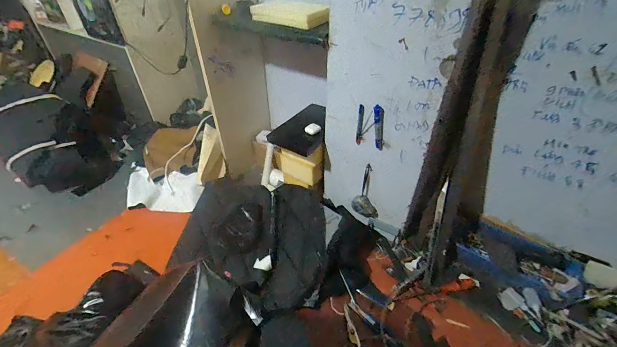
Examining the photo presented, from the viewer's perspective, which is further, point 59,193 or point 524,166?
point 59,193

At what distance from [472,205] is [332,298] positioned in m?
0.599

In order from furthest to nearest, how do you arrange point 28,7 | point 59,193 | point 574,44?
1. point 28,7
2. point 59,193
3. point 574,44

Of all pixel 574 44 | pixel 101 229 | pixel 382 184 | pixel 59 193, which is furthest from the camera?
pixel 59 193

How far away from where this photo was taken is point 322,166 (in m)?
1.048

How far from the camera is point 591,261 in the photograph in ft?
3.092

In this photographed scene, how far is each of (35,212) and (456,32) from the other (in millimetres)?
1574

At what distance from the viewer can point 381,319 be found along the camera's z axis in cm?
84.9

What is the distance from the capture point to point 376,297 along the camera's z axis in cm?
90.5

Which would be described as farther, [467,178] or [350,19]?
[467,178]

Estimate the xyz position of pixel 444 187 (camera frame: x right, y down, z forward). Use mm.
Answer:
(428, 44, 930)

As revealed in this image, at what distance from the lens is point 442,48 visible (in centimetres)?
64.7

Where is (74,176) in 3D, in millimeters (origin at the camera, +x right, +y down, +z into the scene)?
(-1014, 13, 1281)

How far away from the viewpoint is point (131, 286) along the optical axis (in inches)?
27.97

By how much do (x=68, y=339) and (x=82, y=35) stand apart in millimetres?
1474

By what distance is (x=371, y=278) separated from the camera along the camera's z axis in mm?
953

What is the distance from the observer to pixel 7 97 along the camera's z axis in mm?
1661

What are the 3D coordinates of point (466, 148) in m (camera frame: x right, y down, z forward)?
(0.498, -0.078, 0.930)

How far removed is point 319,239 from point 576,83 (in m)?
0.829

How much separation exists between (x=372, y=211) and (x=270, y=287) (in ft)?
1.388

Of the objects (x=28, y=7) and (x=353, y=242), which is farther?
(x=28, y=7)

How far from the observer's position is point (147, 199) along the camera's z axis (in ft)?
4.041

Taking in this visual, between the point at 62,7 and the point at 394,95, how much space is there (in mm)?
1684
